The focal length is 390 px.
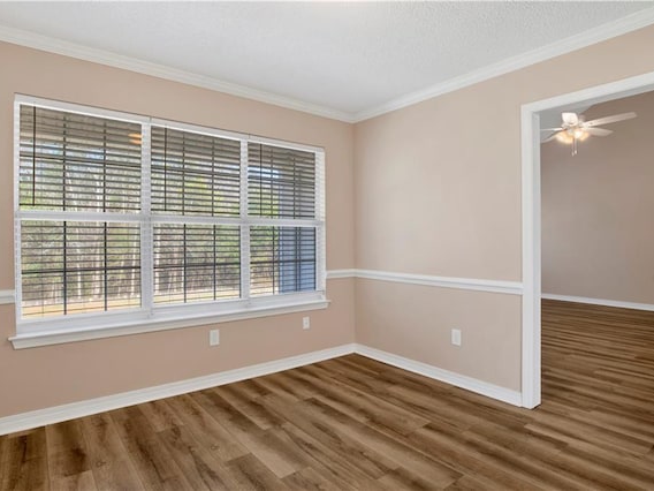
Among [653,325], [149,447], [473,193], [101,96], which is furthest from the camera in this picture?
[653,325]

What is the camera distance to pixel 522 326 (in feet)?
9.65

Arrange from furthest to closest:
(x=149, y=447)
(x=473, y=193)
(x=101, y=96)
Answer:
1. (x=473, y=193)
2. (x=101, y=96)
3. (x=149, y=447)

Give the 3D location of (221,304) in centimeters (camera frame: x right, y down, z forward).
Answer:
(-92, 51, 338)

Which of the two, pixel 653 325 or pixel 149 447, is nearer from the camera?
pixel 149 447

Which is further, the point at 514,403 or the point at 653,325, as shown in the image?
the point at 653,325

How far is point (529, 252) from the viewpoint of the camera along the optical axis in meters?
2.90

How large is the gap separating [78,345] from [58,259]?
600mm

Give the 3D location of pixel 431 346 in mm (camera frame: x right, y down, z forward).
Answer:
(926, 899, 3557)

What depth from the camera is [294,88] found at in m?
3.42

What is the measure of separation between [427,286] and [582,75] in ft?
6.28

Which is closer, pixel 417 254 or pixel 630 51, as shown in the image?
pixel 630 51

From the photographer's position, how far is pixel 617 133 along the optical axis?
22.3 feet

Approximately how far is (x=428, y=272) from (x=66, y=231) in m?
2.88

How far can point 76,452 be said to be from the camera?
221 centimetres

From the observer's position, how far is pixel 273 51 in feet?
8.94

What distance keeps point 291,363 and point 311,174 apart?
1872mm

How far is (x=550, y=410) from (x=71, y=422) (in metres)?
3.29

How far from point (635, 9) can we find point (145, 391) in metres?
4.01

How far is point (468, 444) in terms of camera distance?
2382mm

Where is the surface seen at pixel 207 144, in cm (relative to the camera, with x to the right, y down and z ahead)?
(-101, -85, 328)

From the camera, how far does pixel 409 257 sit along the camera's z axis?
12.3 ft

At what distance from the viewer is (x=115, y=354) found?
9.17 ft
